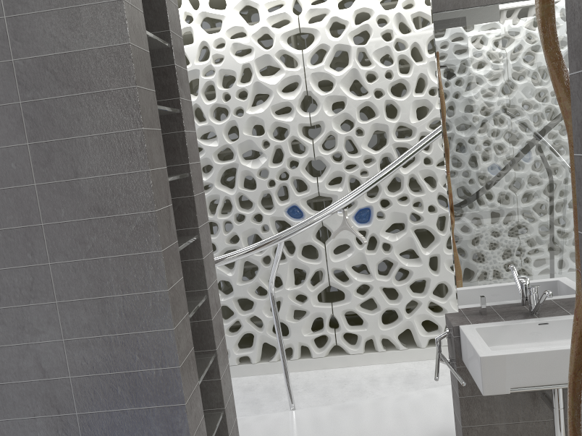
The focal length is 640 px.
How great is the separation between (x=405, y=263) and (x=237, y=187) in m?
1.45

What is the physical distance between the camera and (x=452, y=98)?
2680 millimetres

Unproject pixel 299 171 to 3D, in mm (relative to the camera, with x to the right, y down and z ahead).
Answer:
(64, -364, 5006)

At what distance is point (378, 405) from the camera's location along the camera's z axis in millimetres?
4001

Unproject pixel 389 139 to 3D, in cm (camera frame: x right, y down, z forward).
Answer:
(75, -60, 494)

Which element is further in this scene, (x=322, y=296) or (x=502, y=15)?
(x=322, y=296)

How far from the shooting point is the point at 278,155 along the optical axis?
6154mm

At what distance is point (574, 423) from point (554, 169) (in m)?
1.51

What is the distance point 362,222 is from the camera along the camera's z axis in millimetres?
5047

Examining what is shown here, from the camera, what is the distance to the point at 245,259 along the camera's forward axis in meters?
5.16

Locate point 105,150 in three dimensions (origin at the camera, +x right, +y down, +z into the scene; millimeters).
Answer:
(-599, -219, 2072)

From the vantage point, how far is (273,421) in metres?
3.94

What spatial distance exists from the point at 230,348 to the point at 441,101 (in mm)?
3173

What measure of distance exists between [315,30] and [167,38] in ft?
8.19

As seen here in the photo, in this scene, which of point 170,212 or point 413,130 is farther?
point 413,130

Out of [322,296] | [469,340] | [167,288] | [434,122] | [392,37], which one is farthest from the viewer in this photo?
[434,122]

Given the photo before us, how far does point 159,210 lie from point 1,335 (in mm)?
706

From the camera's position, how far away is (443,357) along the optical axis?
8.85 ft

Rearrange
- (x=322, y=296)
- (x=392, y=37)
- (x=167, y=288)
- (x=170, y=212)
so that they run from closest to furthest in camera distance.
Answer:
(x=167, y=288), (x=170, y=212), (x=392, y=37), (x=322, y=296)

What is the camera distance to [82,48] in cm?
204

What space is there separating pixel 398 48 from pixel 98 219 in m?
4.46

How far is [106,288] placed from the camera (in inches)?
83.8
